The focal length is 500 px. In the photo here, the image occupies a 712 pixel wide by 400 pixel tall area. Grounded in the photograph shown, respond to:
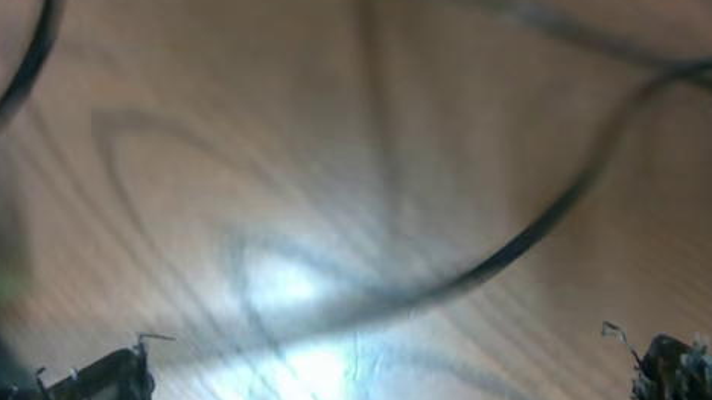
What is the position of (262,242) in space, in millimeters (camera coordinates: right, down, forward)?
(-50, 23, 271)

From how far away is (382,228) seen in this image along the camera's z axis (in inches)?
9.97

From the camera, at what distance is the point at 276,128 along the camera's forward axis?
272 millimetres

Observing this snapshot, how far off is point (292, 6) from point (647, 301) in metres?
0.232

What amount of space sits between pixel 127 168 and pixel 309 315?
141mm

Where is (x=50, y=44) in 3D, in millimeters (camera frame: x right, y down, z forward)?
(-189, -96, 316)

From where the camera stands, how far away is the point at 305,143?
267 millimetres

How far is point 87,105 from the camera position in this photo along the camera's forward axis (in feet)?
1.007

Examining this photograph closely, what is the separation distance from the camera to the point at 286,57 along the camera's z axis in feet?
0.892

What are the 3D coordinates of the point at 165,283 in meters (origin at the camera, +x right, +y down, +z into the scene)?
(-0.109, 0.048, 0.287)

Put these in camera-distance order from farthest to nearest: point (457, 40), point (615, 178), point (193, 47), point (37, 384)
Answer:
1. point (37, 384)
2. point (193, 47)
3. point (457, 40)
4. point (615, 178)

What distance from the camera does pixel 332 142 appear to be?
0.862 feet

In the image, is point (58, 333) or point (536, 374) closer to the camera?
point (536, 374)

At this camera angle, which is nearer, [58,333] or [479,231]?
[479,231]

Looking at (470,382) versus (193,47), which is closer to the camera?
(470,382)

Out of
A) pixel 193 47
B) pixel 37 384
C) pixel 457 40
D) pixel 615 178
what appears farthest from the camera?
pixel 37 384

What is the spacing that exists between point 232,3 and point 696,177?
0.253 metres

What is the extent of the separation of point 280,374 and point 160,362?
7.5cm

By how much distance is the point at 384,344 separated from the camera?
0.821 feet

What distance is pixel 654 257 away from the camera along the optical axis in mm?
217

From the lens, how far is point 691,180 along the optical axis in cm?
21.5

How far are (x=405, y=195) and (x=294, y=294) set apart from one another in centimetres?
8.0

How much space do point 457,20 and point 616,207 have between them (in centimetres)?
11.9
